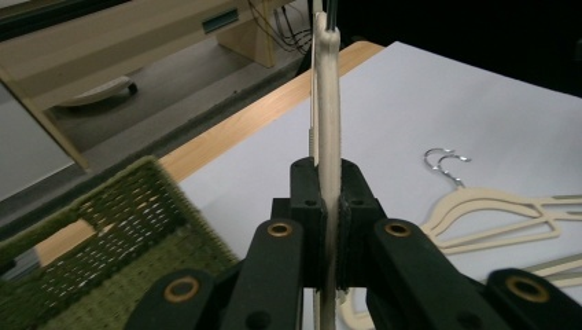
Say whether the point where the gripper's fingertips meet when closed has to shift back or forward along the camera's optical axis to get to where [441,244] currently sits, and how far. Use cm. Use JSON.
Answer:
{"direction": "forward", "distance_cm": 24.4}

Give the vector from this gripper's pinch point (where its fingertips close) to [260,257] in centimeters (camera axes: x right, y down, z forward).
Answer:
(-1.6, 1.2, -5.1)

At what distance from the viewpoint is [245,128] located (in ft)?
1.853

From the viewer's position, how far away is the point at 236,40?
196.4 cm

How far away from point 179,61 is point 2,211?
50.29 inches

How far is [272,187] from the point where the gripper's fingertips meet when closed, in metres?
0.329

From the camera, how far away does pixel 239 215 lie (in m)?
0.411

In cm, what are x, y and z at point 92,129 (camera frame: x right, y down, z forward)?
(-106.0, -18.8, 157.7)

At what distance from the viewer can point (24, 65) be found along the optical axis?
107.4 centimetres

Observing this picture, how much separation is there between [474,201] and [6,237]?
158.3cm

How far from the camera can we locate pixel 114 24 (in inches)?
47.28

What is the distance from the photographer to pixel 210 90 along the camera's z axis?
68.87 inches

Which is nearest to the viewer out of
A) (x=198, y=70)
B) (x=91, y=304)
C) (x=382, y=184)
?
(x=91, y=304)

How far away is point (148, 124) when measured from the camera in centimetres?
157.7

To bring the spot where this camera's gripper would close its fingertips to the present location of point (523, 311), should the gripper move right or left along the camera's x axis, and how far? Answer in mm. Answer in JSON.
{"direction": "right", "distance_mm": 30}

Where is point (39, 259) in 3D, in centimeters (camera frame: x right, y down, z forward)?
(-33.6, 12.5, 39.3)

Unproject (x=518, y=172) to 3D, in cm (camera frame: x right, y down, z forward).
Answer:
(32.5, 1.1, 42.4)

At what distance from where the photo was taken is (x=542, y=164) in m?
0.430

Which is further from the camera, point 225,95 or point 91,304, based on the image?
point 225,95

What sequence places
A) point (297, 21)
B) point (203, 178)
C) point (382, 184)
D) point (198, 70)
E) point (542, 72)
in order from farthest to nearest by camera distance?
1. point (297, 21)
2. point (198, 70)
3. point (542, 72)
4. point (203, 178)
5. point (382, 184)

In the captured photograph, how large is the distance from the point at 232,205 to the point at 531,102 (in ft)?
1.796

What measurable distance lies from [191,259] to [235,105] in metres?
1.357

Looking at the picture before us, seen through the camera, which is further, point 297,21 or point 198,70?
point 297,21

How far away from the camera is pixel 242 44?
1.951m

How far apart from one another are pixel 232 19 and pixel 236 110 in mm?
469

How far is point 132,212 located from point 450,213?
39.5cm
